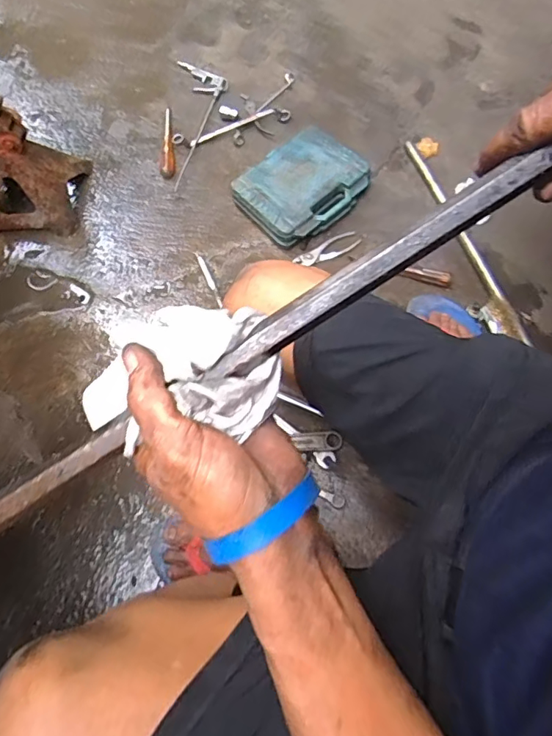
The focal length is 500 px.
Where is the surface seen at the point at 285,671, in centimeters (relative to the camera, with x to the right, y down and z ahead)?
(0.3, 14.5, 29.3)

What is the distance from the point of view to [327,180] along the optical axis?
918mm

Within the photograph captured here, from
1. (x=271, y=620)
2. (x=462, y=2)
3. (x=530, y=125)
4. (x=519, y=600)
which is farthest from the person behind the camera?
(x=462, y=2)

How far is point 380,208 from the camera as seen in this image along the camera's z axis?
95.3 cm

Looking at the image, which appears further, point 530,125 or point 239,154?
point 239,154

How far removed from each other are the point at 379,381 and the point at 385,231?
0.535 m

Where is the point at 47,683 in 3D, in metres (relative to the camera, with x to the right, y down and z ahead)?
(-0.145, 0.190, 0.360)

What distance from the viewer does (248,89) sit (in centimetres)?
104.4

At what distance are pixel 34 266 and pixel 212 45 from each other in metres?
0.692

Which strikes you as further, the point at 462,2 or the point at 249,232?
the point at 462,2

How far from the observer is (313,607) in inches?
11.55

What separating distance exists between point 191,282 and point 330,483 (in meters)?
0.418

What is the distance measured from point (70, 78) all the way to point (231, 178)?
0.501m

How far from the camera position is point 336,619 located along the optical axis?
302mm

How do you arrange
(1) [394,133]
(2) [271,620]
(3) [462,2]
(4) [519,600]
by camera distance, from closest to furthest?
(2) [271,620]
(4) [519,600]
(1) [394,133]
(3) [462,2]

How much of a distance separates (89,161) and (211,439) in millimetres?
934

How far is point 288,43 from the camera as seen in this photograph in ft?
3.560

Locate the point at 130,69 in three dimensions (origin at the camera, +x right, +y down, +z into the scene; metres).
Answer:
(-0.348, -0.714, 1.063)

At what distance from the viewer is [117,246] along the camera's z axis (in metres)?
0.931

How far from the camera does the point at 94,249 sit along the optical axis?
3.042ft

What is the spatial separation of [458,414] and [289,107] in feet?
2.730

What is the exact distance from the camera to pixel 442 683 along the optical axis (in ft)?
1.380

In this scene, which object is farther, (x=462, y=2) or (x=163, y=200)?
(x=462, y=2)
